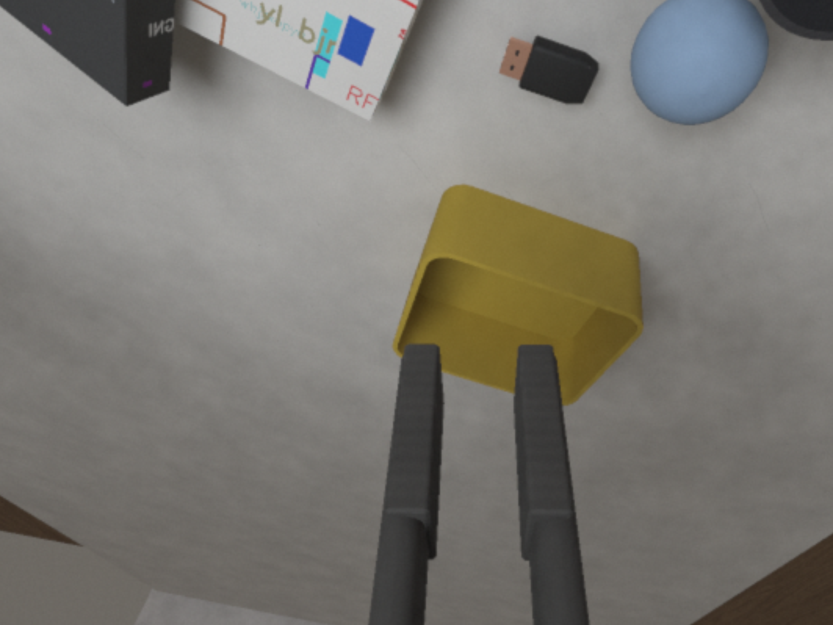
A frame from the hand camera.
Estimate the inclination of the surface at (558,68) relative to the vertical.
90 deg

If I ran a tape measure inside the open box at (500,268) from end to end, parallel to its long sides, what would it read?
102 millimeters

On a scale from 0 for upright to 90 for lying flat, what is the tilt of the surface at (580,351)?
0 deg

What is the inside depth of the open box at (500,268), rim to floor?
45 millimeters

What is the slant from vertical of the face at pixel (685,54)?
55 deg

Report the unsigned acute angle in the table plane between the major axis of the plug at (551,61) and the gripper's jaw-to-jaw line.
16 deg

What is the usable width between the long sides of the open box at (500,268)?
87 millimeters

